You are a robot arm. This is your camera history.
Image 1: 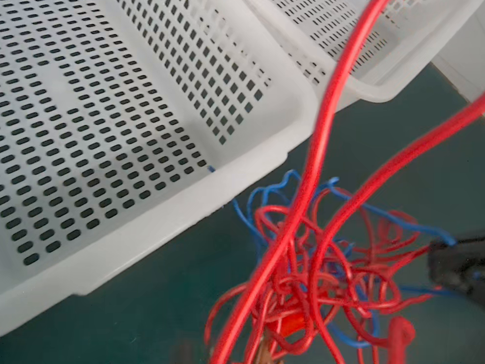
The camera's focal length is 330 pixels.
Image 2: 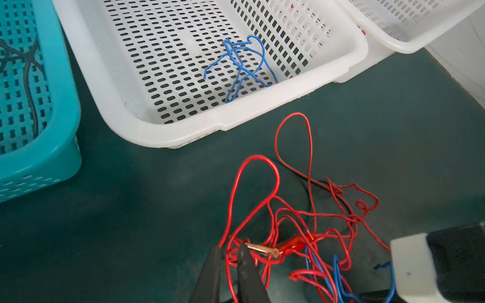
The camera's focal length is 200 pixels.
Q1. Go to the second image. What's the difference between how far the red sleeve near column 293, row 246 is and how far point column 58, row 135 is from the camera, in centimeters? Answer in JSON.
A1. {"result_cm": 10.5}

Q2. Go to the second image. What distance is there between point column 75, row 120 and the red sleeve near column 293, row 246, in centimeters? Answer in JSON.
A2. {"result_cm": 20.5}

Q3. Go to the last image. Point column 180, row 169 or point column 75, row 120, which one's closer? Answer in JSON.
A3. {"result": "point column 75, row 120"}

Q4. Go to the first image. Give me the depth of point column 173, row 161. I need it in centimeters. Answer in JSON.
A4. {"result_cm": 29.0}

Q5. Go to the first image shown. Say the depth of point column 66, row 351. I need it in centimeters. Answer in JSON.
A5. {"result_cm": 20.7}

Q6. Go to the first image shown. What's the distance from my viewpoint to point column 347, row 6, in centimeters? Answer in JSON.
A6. {"result_cm": 51.9}

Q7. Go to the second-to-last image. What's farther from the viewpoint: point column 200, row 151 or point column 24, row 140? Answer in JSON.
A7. {"result": "point column 200, row 151"}

